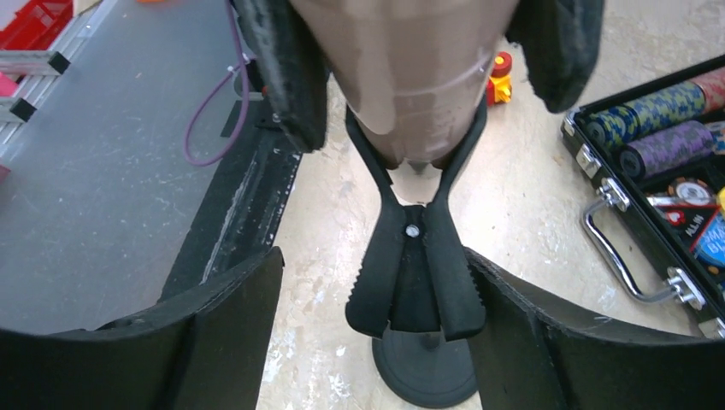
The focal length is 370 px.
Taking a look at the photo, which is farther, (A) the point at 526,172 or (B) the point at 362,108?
(A) the point at 526,172

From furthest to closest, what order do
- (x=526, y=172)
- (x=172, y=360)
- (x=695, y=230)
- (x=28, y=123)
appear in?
(x=28, y=123) → (x=526, y=172) → (x=695, y=230) → (x=172, y=360)

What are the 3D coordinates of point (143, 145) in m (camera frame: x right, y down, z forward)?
(-0.328, -0.093, 0.533)

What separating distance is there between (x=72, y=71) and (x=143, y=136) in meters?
0.266

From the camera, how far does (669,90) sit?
0.371m

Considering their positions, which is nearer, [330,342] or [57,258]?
[330,342]

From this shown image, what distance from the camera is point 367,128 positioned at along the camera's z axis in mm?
85

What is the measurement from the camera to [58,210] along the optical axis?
0.507 m

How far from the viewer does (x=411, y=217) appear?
117mm

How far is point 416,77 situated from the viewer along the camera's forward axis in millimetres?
60

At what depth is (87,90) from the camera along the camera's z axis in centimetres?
61.9

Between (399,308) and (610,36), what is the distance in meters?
0.535

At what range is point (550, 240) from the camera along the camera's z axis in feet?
1.214

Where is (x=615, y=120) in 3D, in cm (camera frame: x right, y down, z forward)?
(24.5, -9.0, 36.5)

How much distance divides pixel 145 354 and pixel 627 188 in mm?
396

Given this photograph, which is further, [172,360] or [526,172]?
[526,172]

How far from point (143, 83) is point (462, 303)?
677 millimetres

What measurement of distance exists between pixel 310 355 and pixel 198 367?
30.5 cm

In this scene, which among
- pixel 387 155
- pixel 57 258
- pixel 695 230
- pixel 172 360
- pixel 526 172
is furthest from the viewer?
pixel 57 258

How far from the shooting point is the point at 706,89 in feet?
1.183

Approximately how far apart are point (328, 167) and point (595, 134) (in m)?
0.297

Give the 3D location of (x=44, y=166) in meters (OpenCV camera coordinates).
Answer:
(-0.491, -0.065, 0.553)

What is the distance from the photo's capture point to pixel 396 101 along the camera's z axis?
0.067 meters
